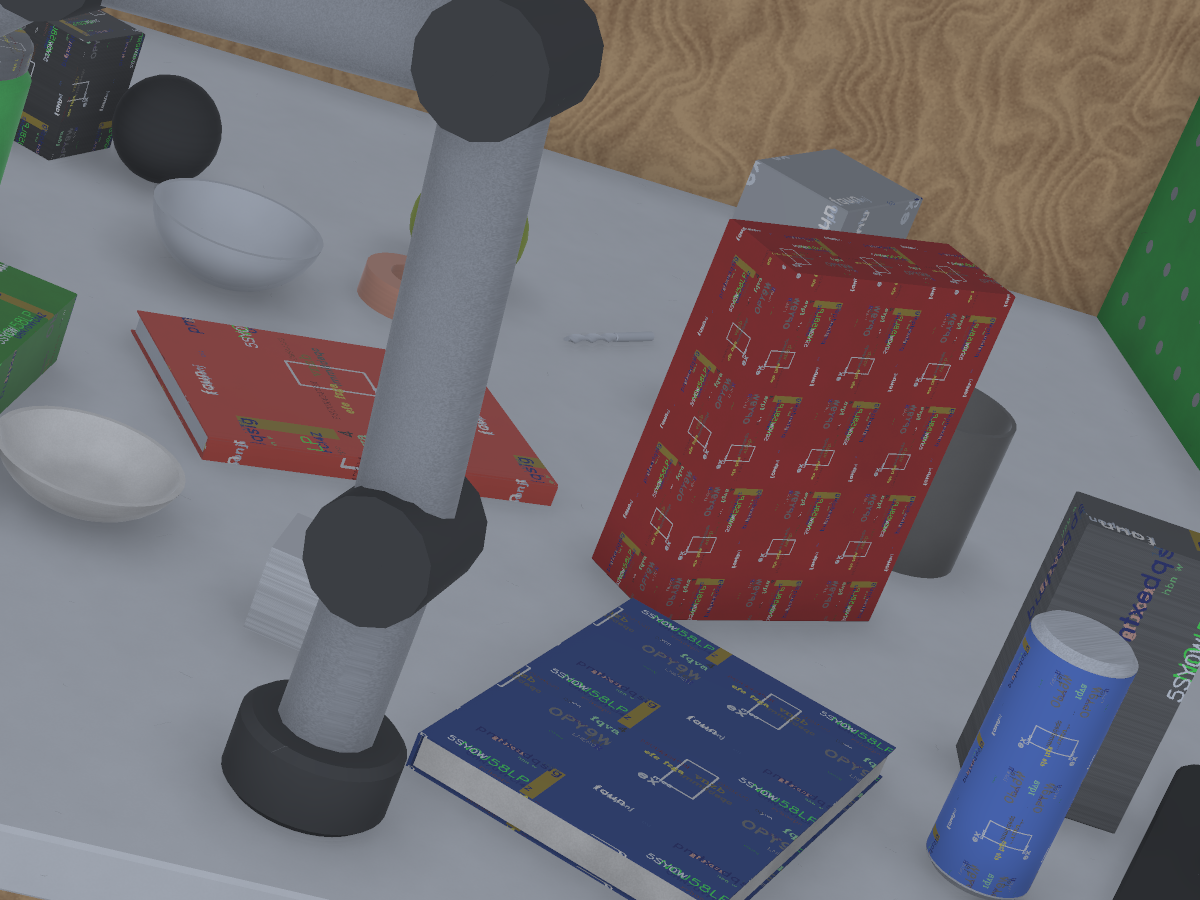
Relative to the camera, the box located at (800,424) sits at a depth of 5.0 ft.
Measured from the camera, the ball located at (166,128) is 5.9 ft away.
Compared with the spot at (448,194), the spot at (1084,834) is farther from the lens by 1.1 ft.
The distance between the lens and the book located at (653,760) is 4.5 ft.
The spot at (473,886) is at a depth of 4.2 ft.
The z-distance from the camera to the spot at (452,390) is 3.9 ft.
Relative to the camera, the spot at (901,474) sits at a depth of 5.2 ft.
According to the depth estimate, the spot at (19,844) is 3.9 ft from the camera.
